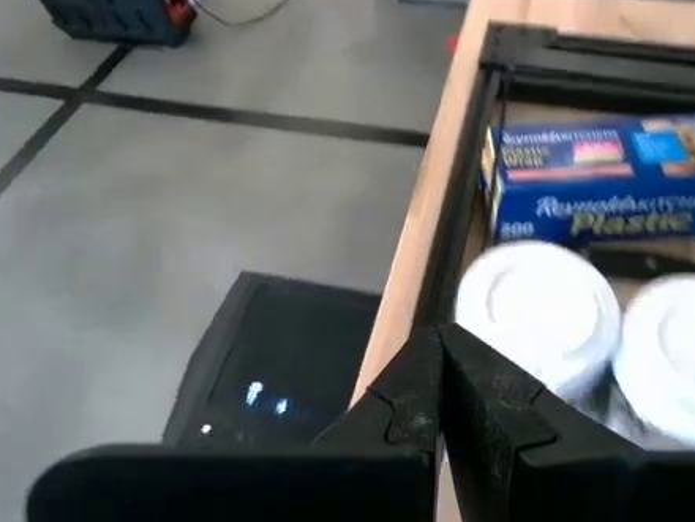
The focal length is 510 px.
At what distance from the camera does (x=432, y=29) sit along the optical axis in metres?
1.886

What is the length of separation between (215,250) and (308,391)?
2.862ft

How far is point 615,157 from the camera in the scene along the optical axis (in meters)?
0.285

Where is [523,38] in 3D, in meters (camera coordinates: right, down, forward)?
(0.147, -0.186, 0.414)

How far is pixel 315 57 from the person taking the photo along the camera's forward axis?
185.1 centimetres

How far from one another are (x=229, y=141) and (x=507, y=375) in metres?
1.664

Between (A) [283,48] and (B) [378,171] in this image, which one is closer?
(B) [378,171]

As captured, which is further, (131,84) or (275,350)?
(131,84)

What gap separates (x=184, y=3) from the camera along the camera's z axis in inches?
75.97

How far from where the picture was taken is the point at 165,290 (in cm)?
134.7

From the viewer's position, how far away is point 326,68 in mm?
1807

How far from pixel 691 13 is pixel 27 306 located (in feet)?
4.941

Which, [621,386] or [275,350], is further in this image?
[275,350]

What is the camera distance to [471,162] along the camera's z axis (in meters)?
0.346

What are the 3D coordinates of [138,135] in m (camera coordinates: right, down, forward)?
(-0.672, -0.406, 1.710)

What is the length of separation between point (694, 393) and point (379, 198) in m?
1.339

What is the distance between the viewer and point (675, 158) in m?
0.279

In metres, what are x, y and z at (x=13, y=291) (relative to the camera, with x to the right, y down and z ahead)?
(-0.868, 0.080, 1.408)

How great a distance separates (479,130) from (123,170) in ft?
4.891

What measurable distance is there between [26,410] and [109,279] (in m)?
0.356

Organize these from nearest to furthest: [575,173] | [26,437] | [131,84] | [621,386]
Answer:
1. [621,386]
2. [575,173]
3. [26,437]
4. [131,84]

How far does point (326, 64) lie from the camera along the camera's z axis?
1.826 metres

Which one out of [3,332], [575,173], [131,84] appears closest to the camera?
[575,173]
